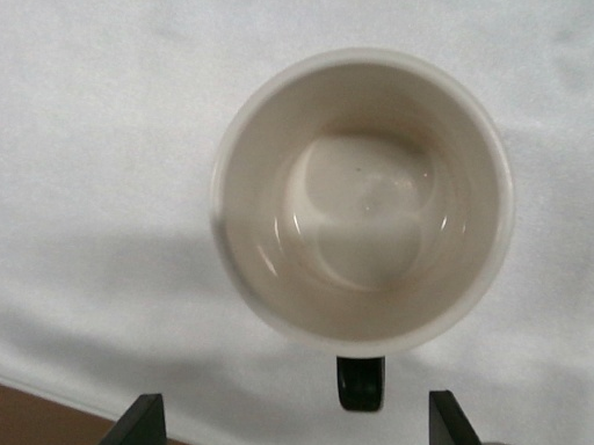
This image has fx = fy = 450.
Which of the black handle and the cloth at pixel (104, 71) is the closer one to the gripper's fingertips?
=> The black handle
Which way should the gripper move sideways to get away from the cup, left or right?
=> Left
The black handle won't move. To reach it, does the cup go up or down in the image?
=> Down
